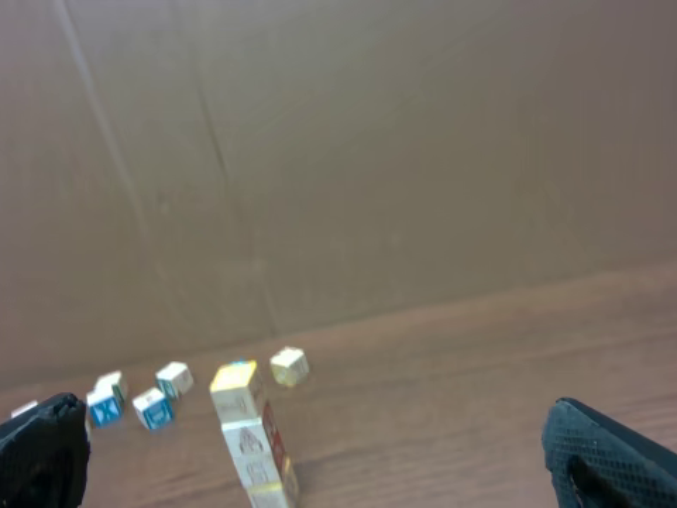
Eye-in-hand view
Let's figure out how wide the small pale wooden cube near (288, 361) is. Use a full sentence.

In reality, the small pale wooden cube near (288, 361) is 1.6 inches wide.

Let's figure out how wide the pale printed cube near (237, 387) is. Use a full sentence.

In reality, the pale printed cube near (237, 387) is 1.4 inches wide.

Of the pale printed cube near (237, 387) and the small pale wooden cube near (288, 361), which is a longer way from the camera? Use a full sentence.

Of the pale printed cube near (237, 387) and the small pale wooden cube near (288, 361), the one sitting further away is the small pale wooden cube.

